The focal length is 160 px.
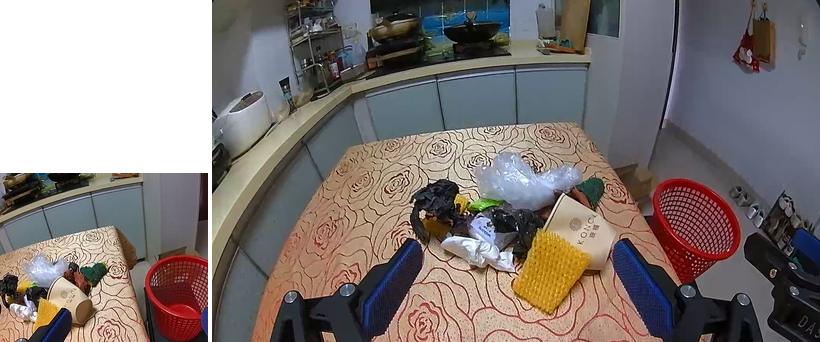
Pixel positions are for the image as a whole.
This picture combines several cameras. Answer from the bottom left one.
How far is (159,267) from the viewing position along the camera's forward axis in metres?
0.394

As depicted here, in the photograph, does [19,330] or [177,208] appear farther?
[177,208]

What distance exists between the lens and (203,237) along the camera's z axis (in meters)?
1.611

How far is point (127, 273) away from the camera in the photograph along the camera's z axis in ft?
1.248

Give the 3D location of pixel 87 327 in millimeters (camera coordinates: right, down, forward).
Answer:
(-35, 130, 280)

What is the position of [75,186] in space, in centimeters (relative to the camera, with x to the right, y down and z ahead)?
(-23.9, -53.8, 113.6)

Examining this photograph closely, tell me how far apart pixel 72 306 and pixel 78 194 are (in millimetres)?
956

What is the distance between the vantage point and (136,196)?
111.9 centimetres

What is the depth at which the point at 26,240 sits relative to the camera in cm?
115.0

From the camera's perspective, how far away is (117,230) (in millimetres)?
634

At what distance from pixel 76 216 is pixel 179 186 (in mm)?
732

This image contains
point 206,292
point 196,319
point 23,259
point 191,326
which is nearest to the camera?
point 196,319

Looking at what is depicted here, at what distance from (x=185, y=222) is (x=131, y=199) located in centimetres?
42.7

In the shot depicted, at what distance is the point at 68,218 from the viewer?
1.132m

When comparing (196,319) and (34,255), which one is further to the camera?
(34,255)

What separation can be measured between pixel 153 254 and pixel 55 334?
49.12 inches

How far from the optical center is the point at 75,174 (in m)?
1.186
